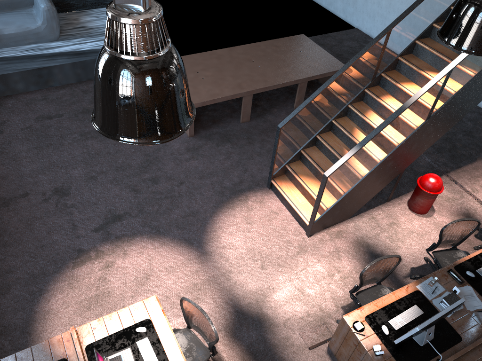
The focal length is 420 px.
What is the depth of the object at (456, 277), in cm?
512.0
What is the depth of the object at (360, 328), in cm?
453.7
